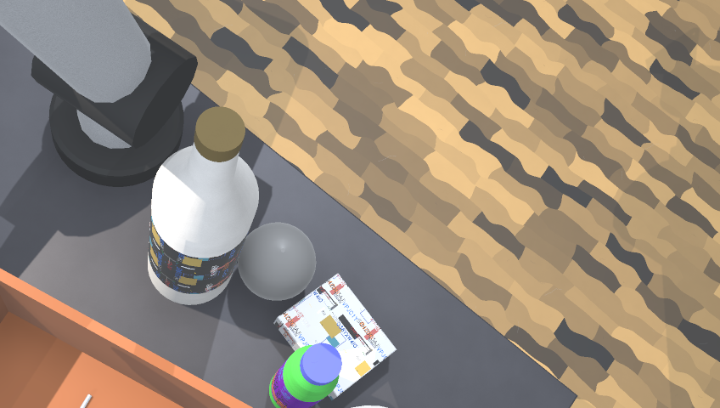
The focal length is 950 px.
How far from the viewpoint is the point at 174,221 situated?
659 mm

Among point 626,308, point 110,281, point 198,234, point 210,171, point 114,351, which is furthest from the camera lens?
point 626,308

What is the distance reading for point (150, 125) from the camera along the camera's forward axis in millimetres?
768

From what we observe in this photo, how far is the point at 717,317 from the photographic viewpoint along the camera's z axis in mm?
1726

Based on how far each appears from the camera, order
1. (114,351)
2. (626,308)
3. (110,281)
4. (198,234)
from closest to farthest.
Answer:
(198,234) → (114,351) → (110,281) → (626,308)

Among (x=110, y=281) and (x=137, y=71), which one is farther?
(x=110, y=281)

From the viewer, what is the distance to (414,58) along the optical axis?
176.3 centimetres

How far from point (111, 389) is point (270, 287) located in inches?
6.22

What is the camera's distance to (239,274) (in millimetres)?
827

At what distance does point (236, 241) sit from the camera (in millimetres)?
695

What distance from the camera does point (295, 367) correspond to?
2.396 ft

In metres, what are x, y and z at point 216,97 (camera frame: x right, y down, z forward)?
(-0.249, -0.185, 1.647)

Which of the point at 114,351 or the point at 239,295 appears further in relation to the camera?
the point at 239,295

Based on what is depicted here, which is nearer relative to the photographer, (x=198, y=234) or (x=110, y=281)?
(x=198, y=234)

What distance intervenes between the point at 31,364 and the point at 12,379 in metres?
0.019

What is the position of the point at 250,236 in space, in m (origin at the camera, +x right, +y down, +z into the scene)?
(-0.094, 0.028, 0.820)

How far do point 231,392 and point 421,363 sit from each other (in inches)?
6.91

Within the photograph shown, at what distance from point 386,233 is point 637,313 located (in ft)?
1.558

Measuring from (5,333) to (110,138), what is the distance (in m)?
0.186

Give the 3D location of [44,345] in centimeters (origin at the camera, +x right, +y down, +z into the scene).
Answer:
(-26.5, 11.9, 79.8)

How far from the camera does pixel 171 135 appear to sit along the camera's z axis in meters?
0.851

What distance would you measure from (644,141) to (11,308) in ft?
4.420

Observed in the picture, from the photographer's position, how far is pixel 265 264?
2.629 ft
